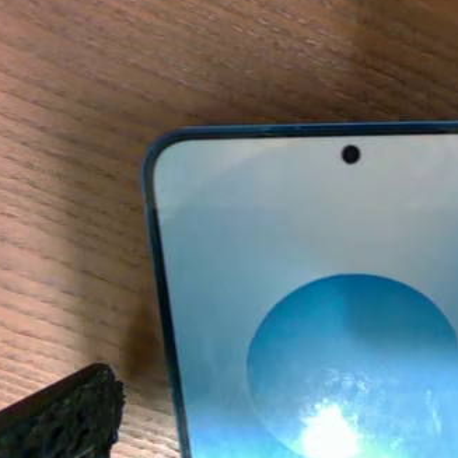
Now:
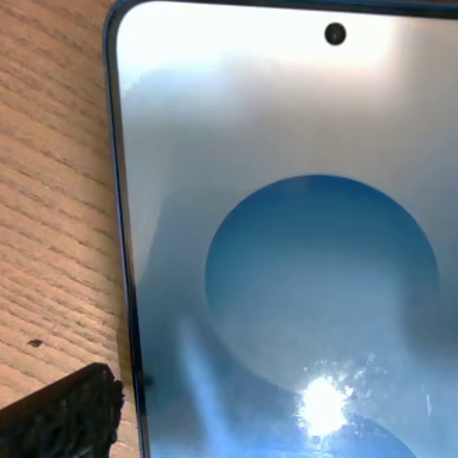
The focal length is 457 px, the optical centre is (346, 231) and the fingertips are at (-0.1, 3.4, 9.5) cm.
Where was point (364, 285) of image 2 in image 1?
[392, 361]
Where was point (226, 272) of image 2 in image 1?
[266, 364]
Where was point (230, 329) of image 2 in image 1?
[273, 415]
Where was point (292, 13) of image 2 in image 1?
[310, 140]
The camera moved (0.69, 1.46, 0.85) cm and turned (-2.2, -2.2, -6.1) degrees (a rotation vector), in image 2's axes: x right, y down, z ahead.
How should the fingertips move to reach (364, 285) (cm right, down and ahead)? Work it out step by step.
In image 1: (392, 361)
Lens distortion: small
Corrected for the turn = (392, 361) rotated by (2.2, 2.2, 6.1) degrees = (396, 348)
Shift in y = 348 − 285 = 63 px
Pixels from centre = 348 − 231 = 117 px
Depth = (focal length × move down − pixels from centre × move ahead) ÷ shift = (457 × 1.46 − 117 × 0.85) ÷ 63 = (667.22 − 99.45) ÷ 63 = 567.77 ÷ 63 = 9.0 cm
Right of the camera = (x − centre x) × depth ÷ focal length = (364 − 346) × 9.0 ÷ 457 = 0.4 cm
Down from the camera = (y − centre y) × depth ÷ focal length = (285 − 231) × 9.0 ÷ 457 = 1.1 cm
From the fingertips = (right, down, depth) − fingertips = (0.4, 1.1, 9.0) − (-0.1, 3.4, 9.5) = (0.5, -2.3, -0.5) cm
Is that point where the fingertips would close? no
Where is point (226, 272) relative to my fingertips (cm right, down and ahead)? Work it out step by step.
In image 1: (266, 364)
Lens distortion: small
Corrected for the turn = (266, 364) rotated by (2.2, 2.2, 6.1) degrees = (272, 336)
Shift in y = 336 − 272 = 64 px
Pixels from centre = 336 − 231 = 105 px
Depth = (focal length × move down − pixels from centre × move ahead) ÷ shift = (457 × 1.46 − 105 × 0.85) ÷ 64 = (667.22 − 89.25) ÷ 64 = 577.97 ÷ 64 = 9.0 cm
Right of the camera = (x − centre x) × depth ÷ focal length = (226 − 346) × 9.0 ÷ 457 = -2.4 cm
Down from the camera = (y − centre y) × depth ÷ focal length = (272 − 231) × 9.0 ÷ 457 = 0.8 cm
From the fingertips = (right, down, depth) − fingertips = (-2.4, 0.8, 9.0) − (-0.1, 3.4, 9.5) = (-2.3, -2.6, -0.5) cm
Is that point where the fingertips would close? no
